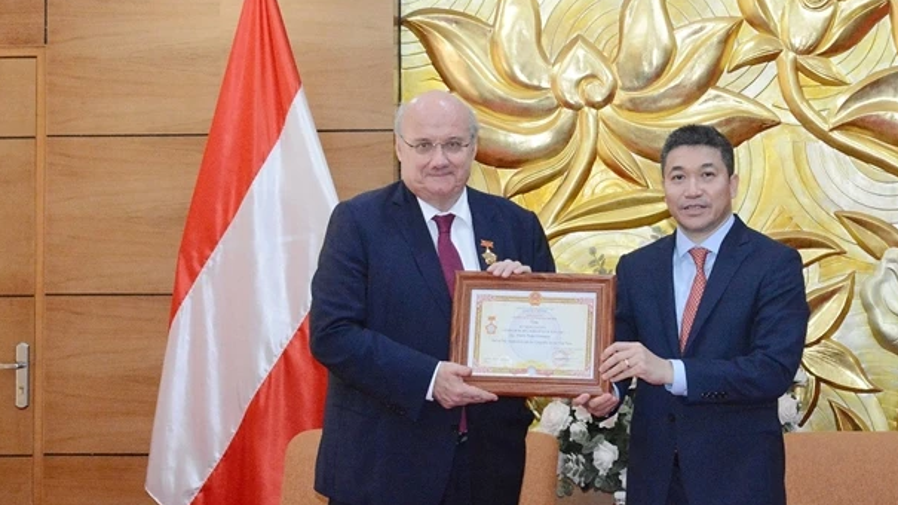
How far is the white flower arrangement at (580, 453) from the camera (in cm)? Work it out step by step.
Opposite edges: (565, 399), (565, 496)
True size ≈ 30.3 cm
Size in the image = 496 − 399 = 97 px
Focal length ≈ 1260 px
Distance from the camera = focal length × true size ÷ size in the image = 1260 × 30.3 ÷ 97 = 393.6 cm
